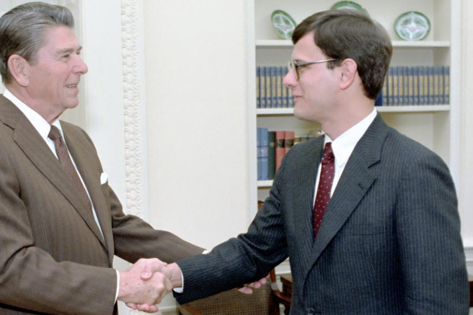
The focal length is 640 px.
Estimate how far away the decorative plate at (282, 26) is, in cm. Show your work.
Edge pixels: (283, 10), (283, 39)
Physical span ≈ 17.9 cm
Apparent span = 39 - 10 = 29 px
Distance = focal length · physical span / apparent span = 640 · 17.9 / 29 = 395.0 cm
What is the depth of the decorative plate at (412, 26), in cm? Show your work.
Edge pixels: (393, 25), (431, 25)
Physical span ≈ 24.6 cm
Apparent span = 431 - 393 = 38 px
Distance = focal length · physical span / apparent span = 640 · 24.6 / 38 = 414.3 cm
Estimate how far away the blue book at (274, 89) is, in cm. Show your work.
Edge pixels: (274, 66), (274, 107)
Physical span ≈ 24.3 cm
Apparent span = 107 - 66 = 41 px
Distance = focal length · physical span / apparent span = 640 · 24.3 / 41 = 379.3 cm
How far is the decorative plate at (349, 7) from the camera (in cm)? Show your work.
Edge pixels: (330, 8), (368, 13)
Physical span ≈ 24.2 cm
Apparent span = √((368 - 330)² + (13 - 8)²) = 38 px
Distance = focal length · physical span / apparent span = 640 · 24.2 / 38 = 407.6 cm
